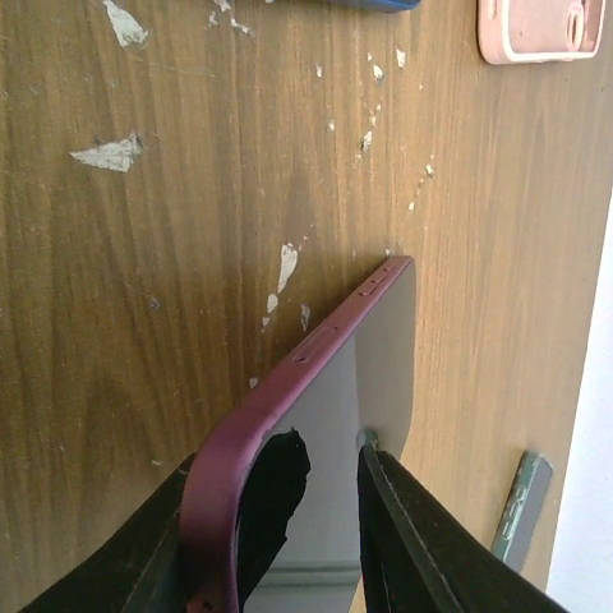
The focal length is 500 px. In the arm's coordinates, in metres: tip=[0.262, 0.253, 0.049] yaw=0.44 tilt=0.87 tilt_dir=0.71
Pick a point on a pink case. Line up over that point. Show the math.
Pink case: at (520, 31)
Where the gripper would land: (290, 480)
Gap right in the picture: about 0.193 m
Gap up in the picture: about 0.121 m
Picture right, in the arm's axes = (cos(yaw), sin(yaw)) = (cos(0.44), sin(0.44)) = (0.905, 0.426)
Picture up, in the arm's axes = (-sin(yaw), cos(yaw)) = (-0.426, 0.905)
Move = gap right * picture right + gap up * picture up = 0.193 * (0.905, 0.426) + 0.121 * (-0.426, 0.905) = (0.123, 0.192) m
Goal = tip + move = (0.262, 0.253) + (0.123, 0.192) = (0.385, 0.445) m
Distance to move = sqrt(0.123^2 + 0.192^2) = 0.228 m
Already lined up (within 0.02 m)? 0.228 >= 0.02, so no
